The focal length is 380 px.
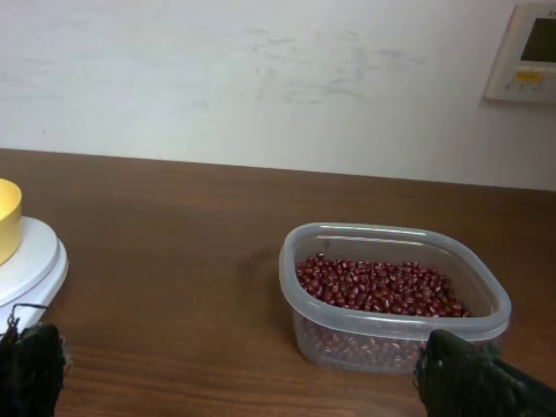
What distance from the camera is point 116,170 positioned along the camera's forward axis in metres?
0.57

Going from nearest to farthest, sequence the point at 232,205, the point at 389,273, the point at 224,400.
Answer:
the point at 224,400
the point at 389,273
the point at 232,205

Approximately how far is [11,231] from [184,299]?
0.16 m

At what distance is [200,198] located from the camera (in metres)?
0.52

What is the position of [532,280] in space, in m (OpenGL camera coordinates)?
(0.275, -0.079, -0.431)

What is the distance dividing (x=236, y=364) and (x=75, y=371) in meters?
0.12

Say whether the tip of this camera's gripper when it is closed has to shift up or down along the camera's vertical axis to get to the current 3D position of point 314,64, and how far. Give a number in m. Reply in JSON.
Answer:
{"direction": "up", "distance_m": 0.247}

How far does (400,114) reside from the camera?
0.60 metres

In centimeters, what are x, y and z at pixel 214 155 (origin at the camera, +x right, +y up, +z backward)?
(-10.7, 8.8, -62.2)

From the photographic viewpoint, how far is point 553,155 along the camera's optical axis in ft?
2.07

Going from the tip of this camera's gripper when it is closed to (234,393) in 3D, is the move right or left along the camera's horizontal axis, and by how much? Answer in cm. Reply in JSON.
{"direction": "left", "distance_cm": 2.3}

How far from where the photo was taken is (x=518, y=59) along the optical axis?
548mm

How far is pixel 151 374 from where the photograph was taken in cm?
27.2

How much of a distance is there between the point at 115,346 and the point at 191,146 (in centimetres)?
38.8

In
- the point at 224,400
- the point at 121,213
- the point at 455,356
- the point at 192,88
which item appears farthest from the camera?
the point at 192,88

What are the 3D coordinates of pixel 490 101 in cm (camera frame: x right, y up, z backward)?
(31.6, 16.1, -58.8)

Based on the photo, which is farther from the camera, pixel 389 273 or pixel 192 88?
pixel 192 88

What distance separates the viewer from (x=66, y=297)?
328 millimetres

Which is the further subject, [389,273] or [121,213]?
[121,213]

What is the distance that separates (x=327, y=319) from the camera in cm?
24.8

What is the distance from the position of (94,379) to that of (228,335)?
0.11m

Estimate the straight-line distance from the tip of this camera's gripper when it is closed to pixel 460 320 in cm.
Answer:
20.8

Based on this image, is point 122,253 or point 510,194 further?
point 510,194

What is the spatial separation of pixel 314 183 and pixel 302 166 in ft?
0.18

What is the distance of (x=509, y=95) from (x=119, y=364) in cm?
61.4

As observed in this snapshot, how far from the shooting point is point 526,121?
23.74 inches

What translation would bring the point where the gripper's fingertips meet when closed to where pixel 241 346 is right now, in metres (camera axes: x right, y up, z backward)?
(-0.022, -0.078, -0.210)
